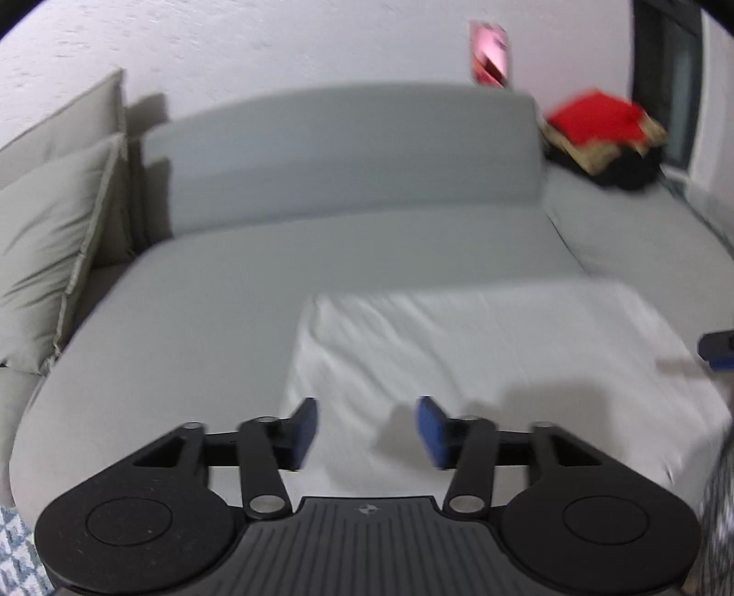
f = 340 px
Q: what depth is pixel (303, 67) at
A rough figure will do. Use a full sentence.
A: Measured from the camera, pixel (303, 67) is 23 inches away.
Q: what depth is pixel (310, 157) at
A rough figure will do. Use a full sentence.
A: The distance between the lens and pixel (310, 157) is 23 inches.
Q: Point to a folded white rectangular cloth.
A: (482, 367)
Q: Point to a grey sofa seat.
A: (193, 294)
